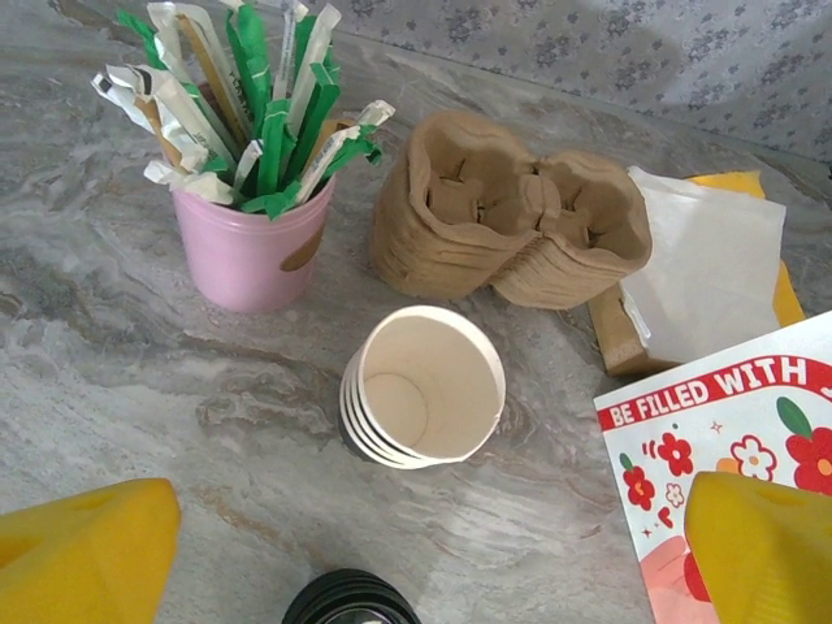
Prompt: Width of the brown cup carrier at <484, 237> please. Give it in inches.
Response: 5 inches

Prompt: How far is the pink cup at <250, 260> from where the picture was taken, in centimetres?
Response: 34 centimetres

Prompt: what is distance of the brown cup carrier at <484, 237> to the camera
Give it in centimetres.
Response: 35 centimetres

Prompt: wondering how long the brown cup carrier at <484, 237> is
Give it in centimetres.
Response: 22 centimetres

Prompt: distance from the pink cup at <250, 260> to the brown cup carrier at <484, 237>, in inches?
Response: 6 inches

